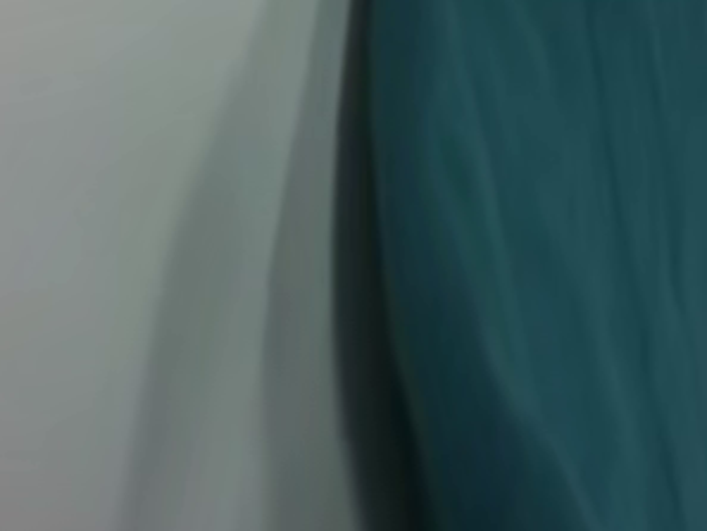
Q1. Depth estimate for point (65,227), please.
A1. 0.170 m

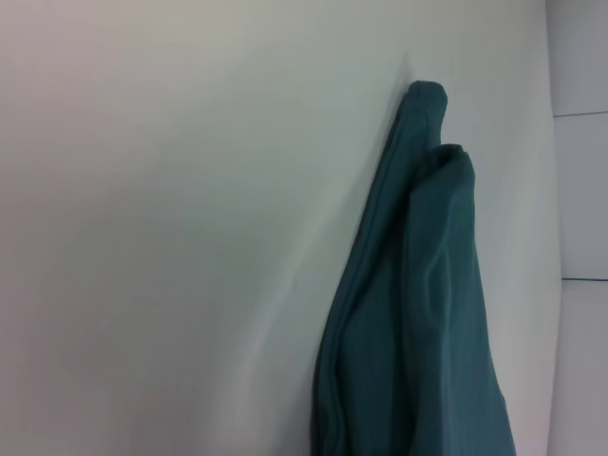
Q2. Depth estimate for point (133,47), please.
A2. 0.119 m

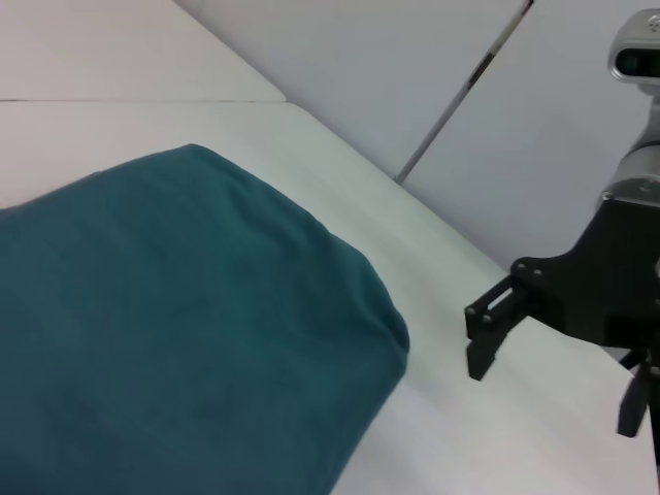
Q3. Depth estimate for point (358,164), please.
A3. 0.824 m

